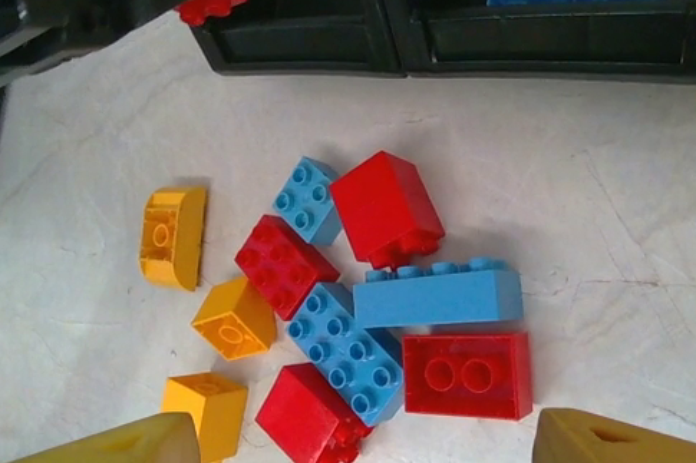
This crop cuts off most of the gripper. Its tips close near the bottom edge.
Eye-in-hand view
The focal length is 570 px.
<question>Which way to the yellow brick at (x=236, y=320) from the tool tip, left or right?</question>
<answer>Left.</answer>
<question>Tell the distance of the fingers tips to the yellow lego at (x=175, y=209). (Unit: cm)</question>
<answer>Approx. 26.0 centimeters.</answer>
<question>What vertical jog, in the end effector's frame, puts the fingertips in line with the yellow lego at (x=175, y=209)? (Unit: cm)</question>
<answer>Down: 6.1 centimeters.</answer>
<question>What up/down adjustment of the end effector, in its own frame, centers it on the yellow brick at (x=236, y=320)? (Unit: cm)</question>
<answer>Down: 10.1 centimeters.</answer>
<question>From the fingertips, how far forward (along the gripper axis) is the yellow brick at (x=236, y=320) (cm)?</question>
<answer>Approx. 17.6 centimeters.</answer>
